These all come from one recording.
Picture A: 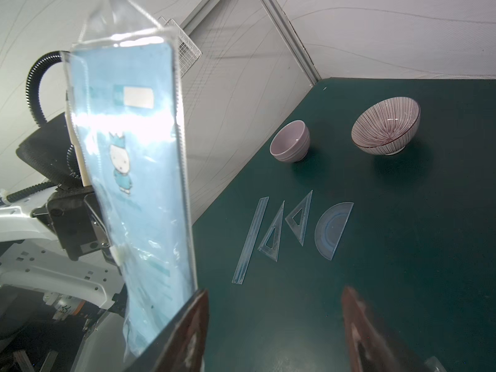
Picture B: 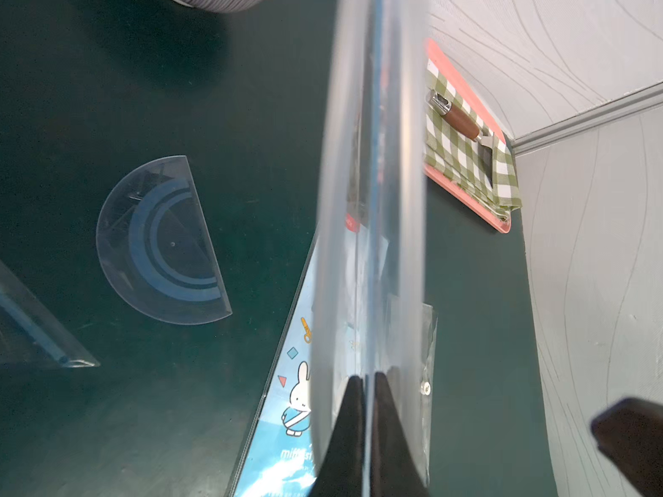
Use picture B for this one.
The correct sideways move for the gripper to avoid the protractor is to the right.
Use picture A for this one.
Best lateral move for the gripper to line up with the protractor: right.
